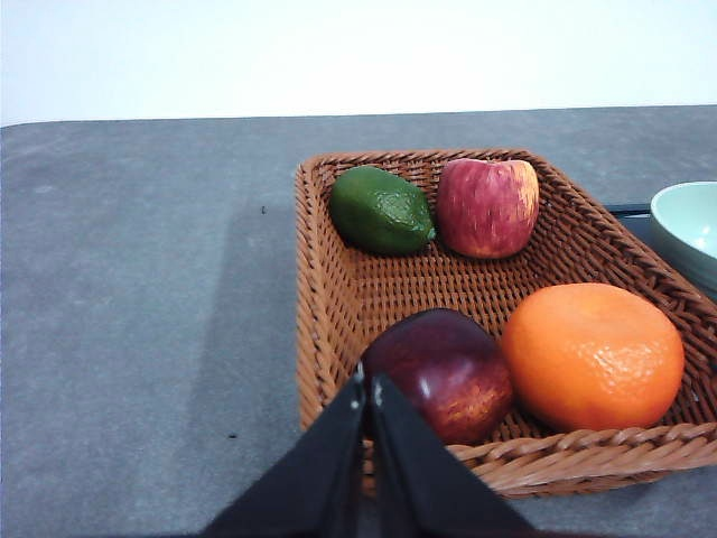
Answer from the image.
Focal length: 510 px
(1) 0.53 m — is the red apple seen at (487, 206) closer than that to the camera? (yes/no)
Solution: Yes.
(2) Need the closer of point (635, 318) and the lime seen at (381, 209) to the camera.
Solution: Point (635, 318).
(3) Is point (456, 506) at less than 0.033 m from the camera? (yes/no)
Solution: No.
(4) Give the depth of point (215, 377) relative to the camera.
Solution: 0.284 m.
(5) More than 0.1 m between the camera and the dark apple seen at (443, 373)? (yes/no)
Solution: Yes.
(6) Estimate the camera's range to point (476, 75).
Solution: 0.704 m.
